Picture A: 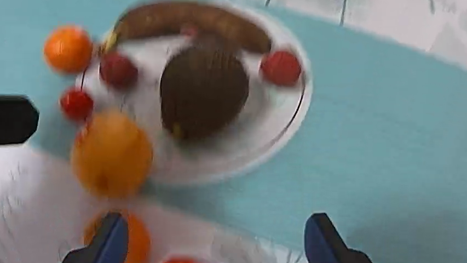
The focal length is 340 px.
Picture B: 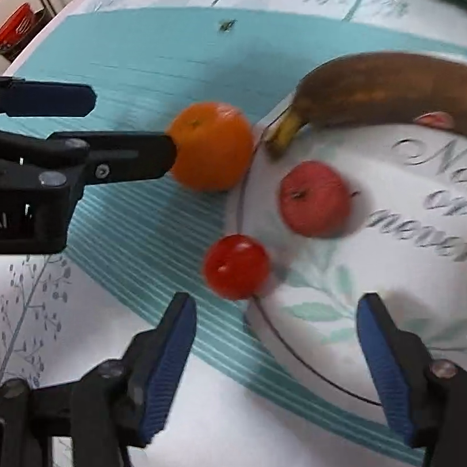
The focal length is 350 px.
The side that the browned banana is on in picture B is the right.
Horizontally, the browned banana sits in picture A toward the left.
